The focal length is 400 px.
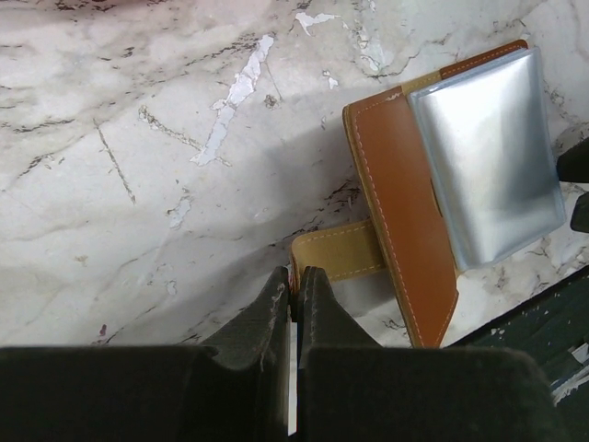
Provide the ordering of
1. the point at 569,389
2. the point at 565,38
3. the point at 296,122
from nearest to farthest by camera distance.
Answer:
the point at 296,122, the point at 565,38, the point at 569,389

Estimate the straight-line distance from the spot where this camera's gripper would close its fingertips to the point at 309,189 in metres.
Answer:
0.044

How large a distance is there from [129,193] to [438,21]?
165 mm

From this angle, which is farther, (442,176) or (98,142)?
(442,176)

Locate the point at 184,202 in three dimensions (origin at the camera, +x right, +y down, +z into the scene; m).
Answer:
(-0.043, -0.007, 0.158)

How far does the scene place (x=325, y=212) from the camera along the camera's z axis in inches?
7.08

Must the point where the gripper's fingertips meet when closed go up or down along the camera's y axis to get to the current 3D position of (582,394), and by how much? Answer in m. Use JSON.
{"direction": "down", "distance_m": 0.098}

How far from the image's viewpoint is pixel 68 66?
0.141 metres

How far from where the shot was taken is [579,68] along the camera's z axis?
232mm

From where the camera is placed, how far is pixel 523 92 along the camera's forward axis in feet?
0.608

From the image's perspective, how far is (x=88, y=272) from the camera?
14.9cm

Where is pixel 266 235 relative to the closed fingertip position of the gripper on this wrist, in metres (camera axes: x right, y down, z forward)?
(-0.014, -0.015, 0.022)

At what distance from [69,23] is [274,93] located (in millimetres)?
75

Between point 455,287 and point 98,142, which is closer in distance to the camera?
point 98,142

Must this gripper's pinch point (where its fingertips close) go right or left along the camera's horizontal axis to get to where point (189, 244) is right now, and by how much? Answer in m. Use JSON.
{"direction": "left", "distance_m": 0.044}

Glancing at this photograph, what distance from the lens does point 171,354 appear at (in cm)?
3.4

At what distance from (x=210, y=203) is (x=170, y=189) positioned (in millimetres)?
16

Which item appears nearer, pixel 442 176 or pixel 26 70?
pixel 26 70

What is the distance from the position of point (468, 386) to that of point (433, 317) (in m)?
0.133

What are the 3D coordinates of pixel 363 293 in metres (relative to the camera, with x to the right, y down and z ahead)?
(0.034, 0.035, 0.192)

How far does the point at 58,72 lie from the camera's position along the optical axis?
0.460 feet

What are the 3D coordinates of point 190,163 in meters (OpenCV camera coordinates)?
(-0.040, -0.022, 0.158)

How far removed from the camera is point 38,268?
0.469 feet

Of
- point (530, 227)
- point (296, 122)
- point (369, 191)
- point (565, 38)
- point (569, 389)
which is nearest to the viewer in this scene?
point (369, 191)

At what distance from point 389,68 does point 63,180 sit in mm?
144

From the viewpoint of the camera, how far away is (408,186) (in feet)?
0.486

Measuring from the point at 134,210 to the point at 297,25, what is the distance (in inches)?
3.95
